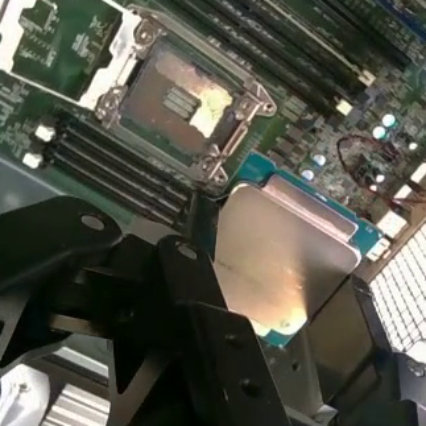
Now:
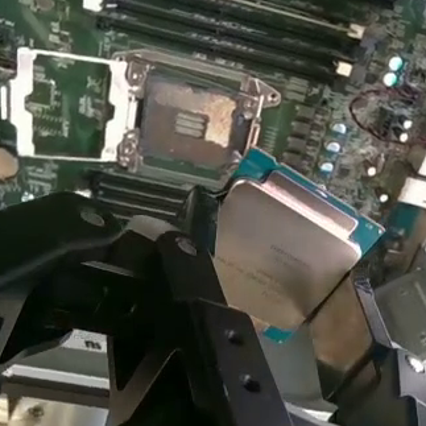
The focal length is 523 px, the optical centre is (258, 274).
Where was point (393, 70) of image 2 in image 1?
[384, 125]
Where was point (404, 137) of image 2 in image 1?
[373, 188]
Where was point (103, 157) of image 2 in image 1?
[81, 102]
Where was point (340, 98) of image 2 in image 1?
[330, 132]
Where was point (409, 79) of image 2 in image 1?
[394, 139]
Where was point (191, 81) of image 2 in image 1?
[197, 62]
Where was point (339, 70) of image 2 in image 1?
[339, 107]
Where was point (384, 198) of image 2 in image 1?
hidden
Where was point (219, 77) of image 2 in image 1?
[225, 69]
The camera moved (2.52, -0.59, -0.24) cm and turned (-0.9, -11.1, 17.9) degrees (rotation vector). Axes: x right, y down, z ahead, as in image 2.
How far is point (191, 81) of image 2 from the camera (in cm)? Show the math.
Same point in image 1: (197, 62)
Lens distortion: small
Corrected for the turn = (197, 62) rotated by (0.9, 11.1, -17.9) degrees = (234, 69)
Disparity in x = 234 - 191 = 43 px
Pixels from centre = 234 - 258 = -24 px
Depth = (focal length · move right - pixels from centre · move ahead) / disparity = (523 · 2.52 - (-24) · (-0.24)) / 43 = (1317.96 - 5.76) / 43 = 1312.2 / 43 = 30.5 cm
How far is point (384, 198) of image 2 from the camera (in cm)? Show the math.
Same point in image 1: hidden, so can't triangulate
Depth ≈ 35.1 cm
